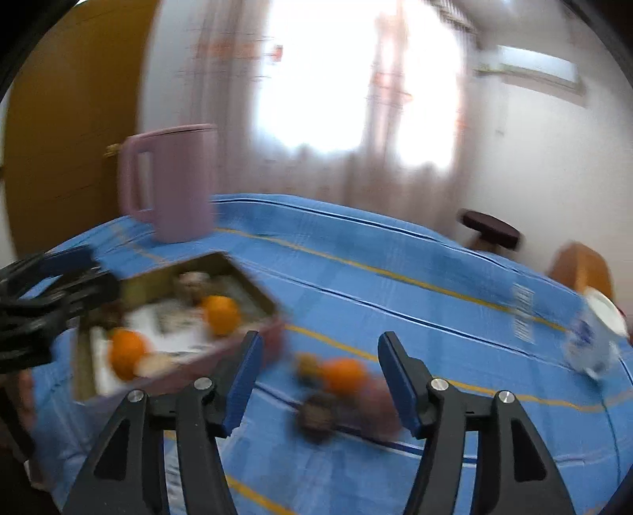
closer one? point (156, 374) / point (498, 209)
point (156, 374)

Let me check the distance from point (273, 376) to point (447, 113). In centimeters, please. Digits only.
223.4

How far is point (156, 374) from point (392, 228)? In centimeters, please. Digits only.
36.7

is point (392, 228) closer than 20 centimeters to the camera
no

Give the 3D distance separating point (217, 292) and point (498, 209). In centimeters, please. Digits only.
248.3

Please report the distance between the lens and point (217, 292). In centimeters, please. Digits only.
28.0

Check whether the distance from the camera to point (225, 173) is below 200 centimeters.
yes

